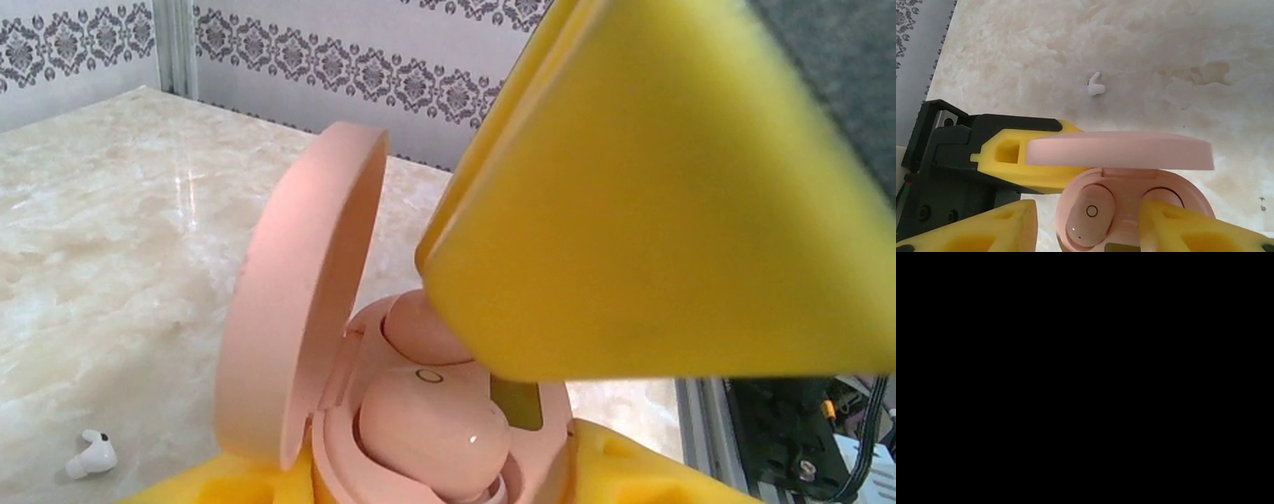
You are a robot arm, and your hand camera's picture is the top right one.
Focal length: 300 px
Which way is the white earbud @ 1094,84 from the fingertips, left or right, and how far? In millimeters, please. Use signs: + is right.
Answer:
11
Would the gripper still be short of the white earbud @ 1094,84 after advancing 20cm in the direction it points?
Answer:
yep
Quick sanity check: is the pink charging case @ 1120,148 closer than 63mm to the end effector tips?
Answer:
yep
